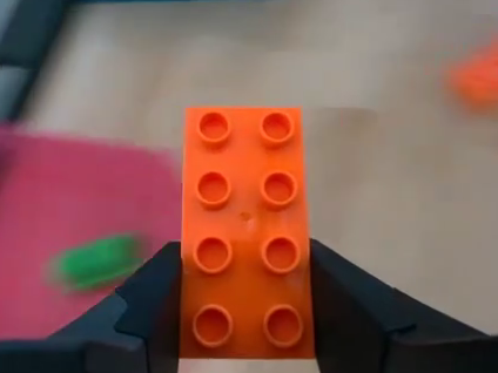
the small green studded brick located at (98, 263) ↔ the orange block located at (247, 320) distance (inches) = 8.9
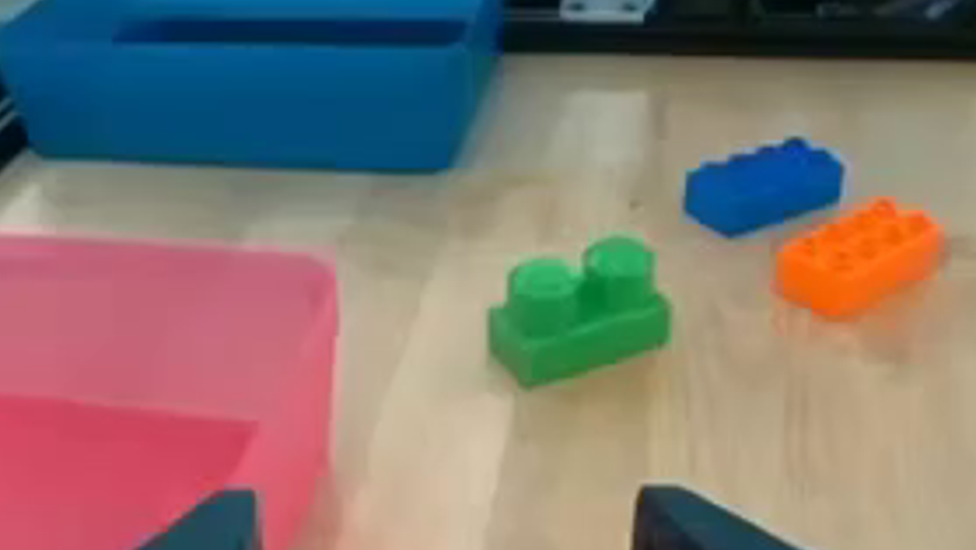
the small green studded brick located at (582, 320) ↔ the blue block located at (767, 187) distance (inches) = 5.4
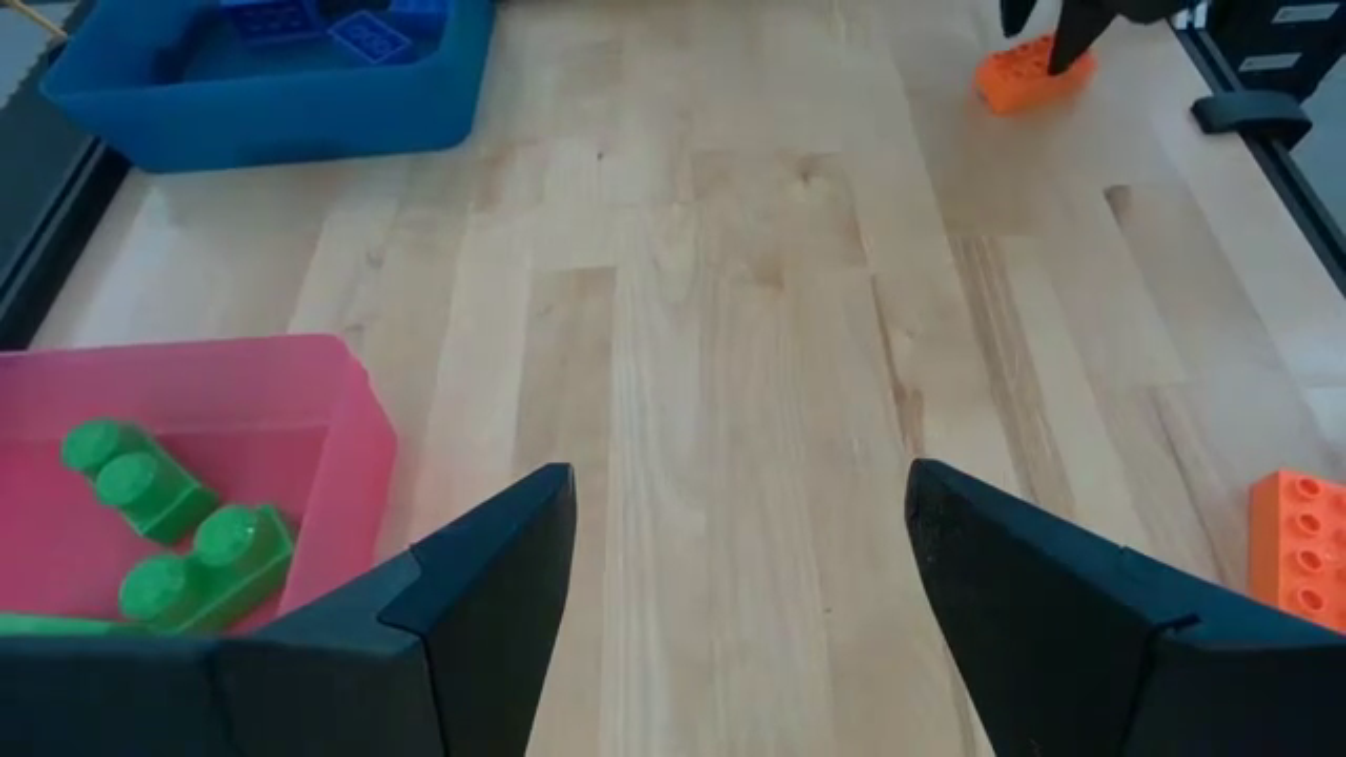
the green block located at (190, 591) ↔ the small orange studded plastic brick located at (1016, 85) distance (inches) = 20.1
